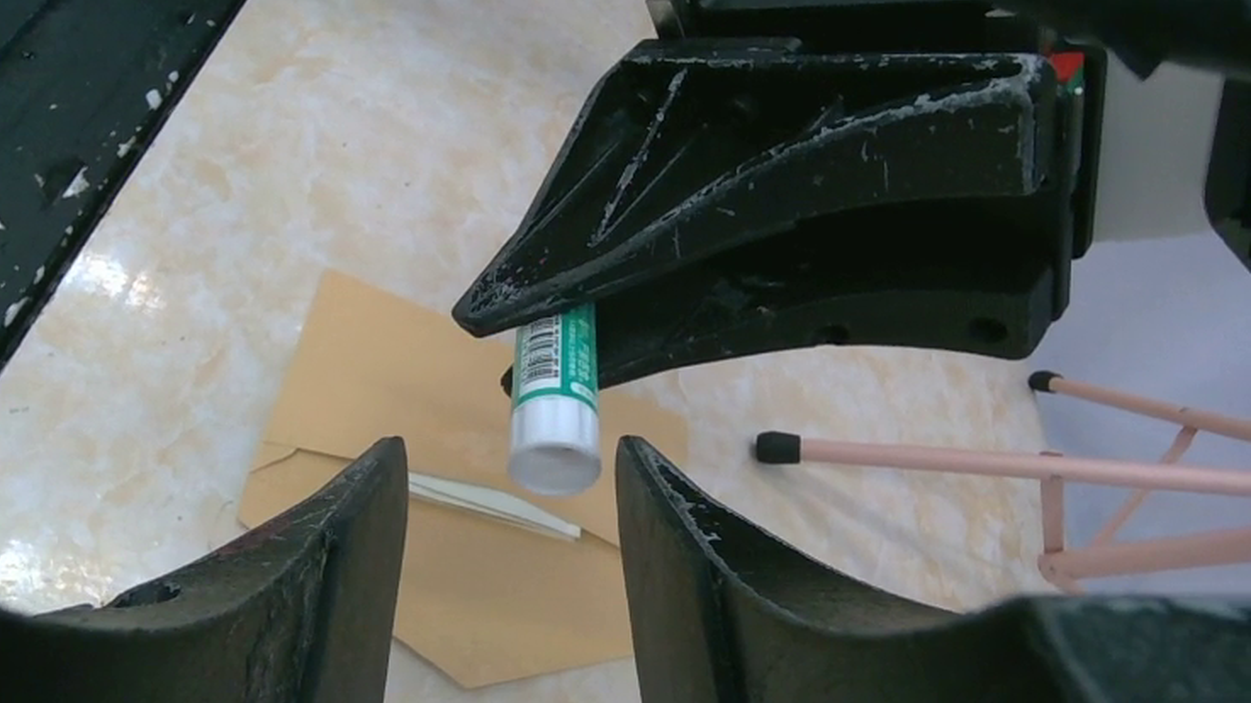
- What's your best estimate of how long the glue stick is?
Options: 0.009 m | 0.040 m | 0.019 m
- 0.040 m
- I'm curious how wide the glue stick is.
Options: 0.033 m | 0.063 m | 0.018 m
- 0.018 m
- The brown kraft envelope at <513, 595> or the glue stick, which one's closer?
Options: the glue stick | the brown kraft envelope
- the glue stick
